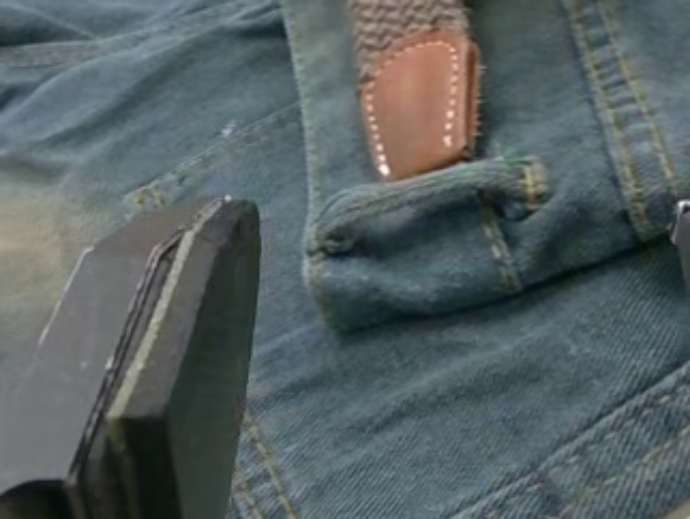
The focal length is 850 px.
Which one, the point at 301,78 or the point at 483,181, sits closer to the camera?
the point at 483,181

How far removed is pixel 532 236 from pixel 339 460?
56mm

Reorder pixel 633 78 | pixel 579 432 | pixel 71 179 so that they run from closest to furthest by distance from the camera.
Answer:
pixel 579 432 → pixel 633 78 → pixel 71 179

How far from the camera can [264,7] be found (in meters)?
0.284

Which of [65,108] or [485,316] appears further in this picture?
[65,108]

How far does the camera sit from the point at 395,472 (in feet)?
0.492

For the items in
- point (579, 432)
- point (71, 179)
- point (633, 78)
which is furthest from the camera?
point (71, 179)

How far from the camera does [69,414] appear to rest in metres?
0.064

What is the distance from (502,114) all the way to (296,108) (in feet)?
0.218

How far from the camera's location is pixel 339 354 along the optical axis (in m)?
0.176

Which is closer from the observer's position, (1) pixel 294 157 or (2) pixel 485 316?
(2) pixel 485 316

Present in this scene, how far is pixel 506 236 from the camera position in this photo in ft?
0.549

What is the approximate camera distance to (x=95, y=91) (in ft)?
0.912

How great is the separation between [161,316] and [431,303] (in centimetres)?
10.3

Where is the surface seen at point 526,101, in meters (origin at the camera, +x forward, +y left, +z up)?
(0.202, -0.044, 0.038)

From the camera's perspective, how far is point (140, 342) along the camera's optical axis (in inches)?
2.76

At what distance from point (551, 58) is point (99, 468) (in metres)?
0.176

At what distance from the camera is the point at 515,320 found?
166mm

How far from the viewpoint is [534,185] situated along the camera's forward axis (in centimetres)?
16.7

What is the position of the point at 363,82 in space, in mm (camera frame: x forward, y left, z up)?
(213, -4, 45)

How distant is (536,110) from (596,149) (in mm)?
33

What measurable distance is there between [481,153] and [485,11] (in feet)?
0.181

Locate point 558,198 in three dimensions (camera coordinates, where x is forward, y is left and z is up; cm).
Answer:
(16.4, -4.2, 1.2)
